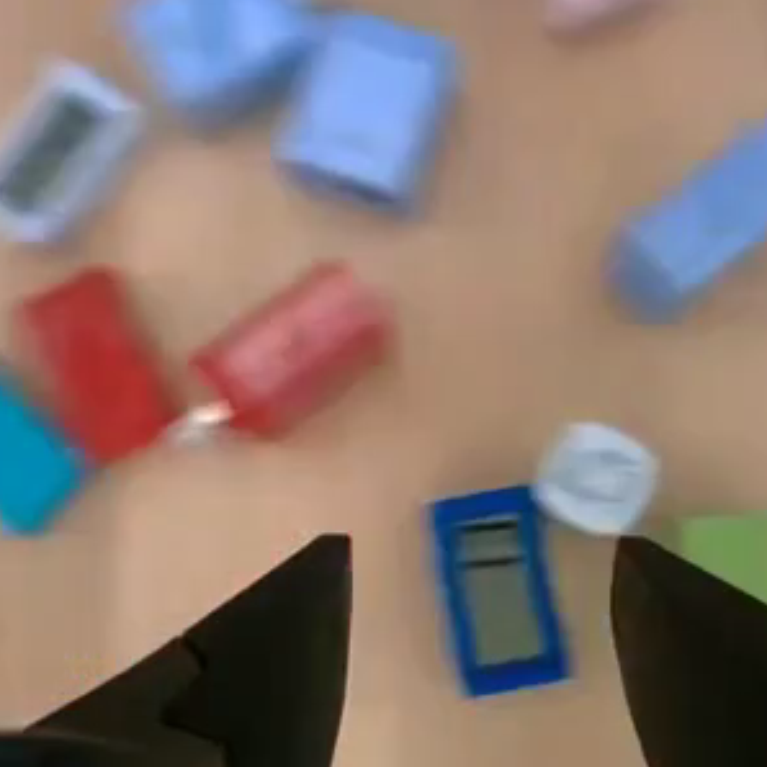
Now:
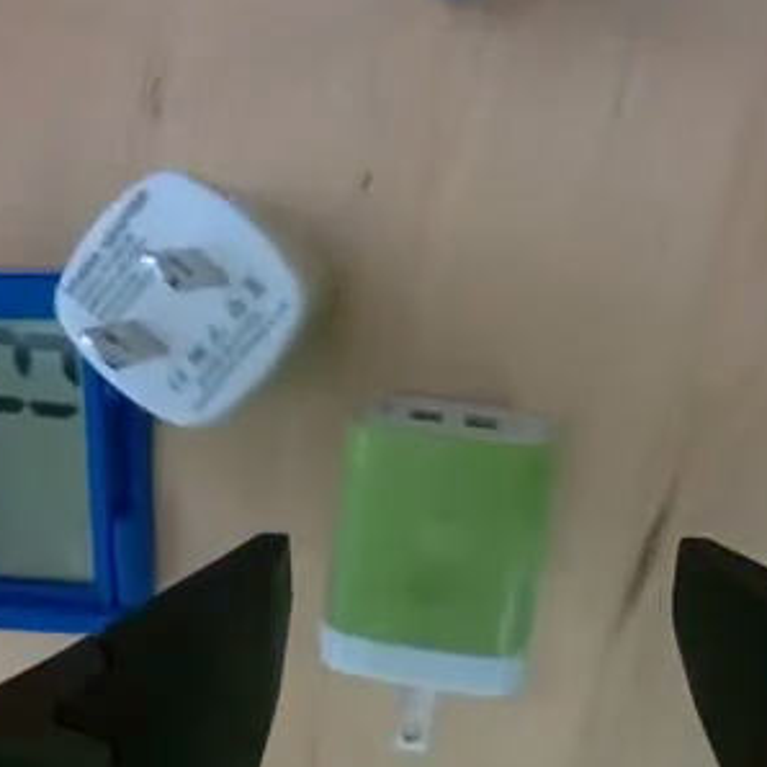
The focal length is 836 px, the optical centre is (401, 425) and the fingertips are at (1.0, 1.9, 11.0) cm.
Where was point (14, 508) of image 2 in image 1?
[489, 622]
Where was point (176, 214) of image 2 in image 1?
[594, 438]
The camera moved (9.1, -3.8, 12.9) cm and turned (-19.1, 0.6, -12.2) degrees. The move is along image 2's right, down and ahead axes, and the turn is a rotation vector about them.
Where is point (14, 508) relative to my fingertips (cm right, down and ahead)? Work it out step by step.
In image 1: (489, 622)
Lens distortion: small
Corrected for the turn = (489, 622) rotated by (19.1, -0.6, 12.2) degrees = (465, 354)
Parallax in x = 465 - 14 = 451 px
Pixels from centre = 465 - 401 = 64 px
Depth = (focal length · move right - pixels from centre · move ahead) / parallax = (836 · 9.1 - 64 · 12.9) / 451 = (7607.6 - 825.6) / 451 = 6782 / 451 = 15.0 cm
Right of the camera = (x - centre x) · depth / focal length = (14 - 401) · 15.0 / 836 = -6.9 cm
Down from the camera = (y - centre y) · depth / focal length = (508 - 425) · 15.0 / 836 = 1.5 cm
From the fingertips = (right, down, depth) - fingertips = (-6.9, 1.5, 15.0) - (1.0, 1.9, 11.0) = (-7.9, -0.4, 4.0) cm
Is that point where the fingertips would close? no
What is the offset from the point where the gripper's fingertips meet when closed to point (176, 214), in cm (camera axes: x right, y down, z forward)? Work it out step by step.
In image 1: (594, 438)
Lens distortion: small
Corrected for the turn = (594, 438) rotated by (19.1, -0.6, 12.2) degrees = (616, 195)
Parallax in x = 616 - 176 = 440 px
Pixels from centre = 616 - 401 = 215 px
Depth = (focal length · move right - pixels from centre · move ahead) / parallax = (836 · 9.1 - 215 · 12.9) / 440 = (7607.6 - 2773.5) / 440 = 4834.1 / 440 = 11.0 cm
Right of the camera = (x - centre x) · depth / focal length = (176 - 401) · 11.0 / 836 = -3.0 cm
Down from the camera = (y - centre y) · depth / focal length = (214 - 425) · 11.0 / 836 = -2.8 cm
From the fingertips = (right, down, depth) - fingertips = (-3.0, -2.8, 11.0) - (1.0, 1.9, 11.0) = (-4.0, -4.7, 0.0) cm
Is that point where the fingertips would close? no
